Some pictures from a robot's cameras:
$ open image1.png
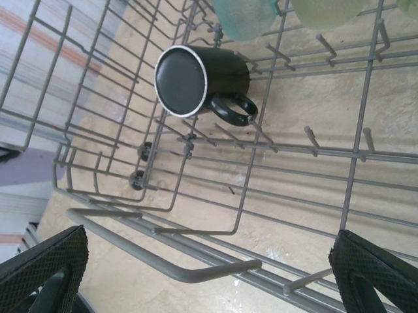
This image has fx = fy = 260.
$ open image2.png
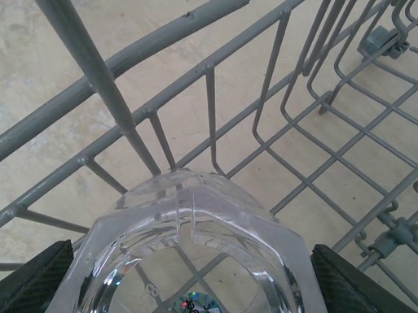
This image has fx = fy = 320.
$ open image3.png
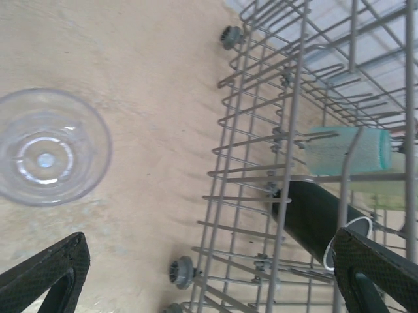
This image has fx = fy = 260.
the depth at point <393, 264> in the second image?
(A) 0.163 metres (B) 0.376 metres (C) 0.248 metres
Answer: (C)
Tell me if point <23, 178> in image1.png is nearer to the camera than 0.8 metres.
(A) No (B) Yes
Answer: (B)
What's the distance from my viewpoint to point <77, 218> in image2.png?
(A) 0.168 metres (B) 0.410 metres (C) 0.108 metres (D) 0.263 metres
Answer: (D)
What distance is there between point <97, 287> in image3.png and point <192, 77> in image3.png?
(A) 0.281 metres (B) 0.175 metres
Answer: (A)
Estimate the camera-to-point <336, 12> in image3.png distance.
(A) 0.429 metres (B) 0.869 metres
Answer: (A)
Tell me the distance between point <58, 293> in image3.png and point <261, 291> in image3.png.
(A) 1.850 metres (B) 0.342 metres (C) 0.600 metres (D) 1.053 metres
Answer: (B)
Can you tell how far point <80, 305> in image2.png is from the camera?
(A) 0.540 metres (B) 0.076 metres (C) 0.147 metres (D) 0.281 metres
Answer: (B)
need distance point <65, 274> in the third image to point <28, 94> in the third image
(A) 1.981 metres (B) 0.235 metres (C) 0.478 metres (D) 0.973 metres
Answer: (B)
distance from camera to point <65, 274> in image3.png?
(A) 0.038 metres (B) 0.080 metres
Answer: (B)
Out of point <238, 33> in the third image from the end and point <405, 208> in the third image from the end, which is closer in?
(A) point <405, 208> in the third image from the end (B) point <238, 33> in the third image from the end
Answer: (A)
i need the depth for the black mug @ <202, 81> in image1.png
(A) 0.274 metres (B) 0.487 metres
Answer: (A)
